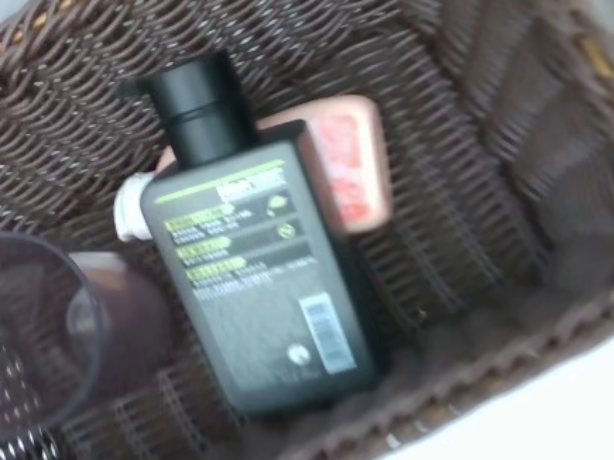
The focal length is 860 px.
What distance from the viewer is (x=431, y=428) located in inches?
11.06

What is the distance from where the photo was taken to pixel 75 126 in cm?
38.4

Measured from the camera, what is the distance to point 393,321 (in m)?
0.38

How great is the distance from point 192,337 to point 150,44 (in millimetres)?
133

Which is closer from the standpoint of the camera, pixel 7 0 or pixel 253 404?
pixel 253 404

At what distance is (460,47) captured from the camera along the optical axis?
35.7 cm

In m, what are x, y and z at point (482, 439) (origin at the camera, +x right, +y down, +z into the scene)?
(0.078, 0.093, 0.378)

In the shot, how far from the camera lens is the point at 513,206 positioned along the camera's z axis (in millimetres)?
367

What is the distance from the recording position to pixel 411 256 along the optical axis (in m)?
0.38

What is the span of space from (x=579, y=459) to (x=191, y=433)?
173 mm

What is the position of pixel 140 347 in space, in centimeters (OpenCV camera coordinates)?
(-7.3, 5.2, 37.5)

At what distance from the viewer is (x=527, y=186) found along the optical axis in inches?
14.13

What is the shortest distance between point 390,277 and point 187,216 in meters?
0.10

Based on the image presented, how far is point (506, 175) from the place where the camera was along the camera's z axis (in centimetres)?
36.9

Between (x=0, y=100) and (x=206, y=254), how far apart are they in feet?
0.37

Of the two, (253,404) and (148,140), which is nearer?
(253,404)
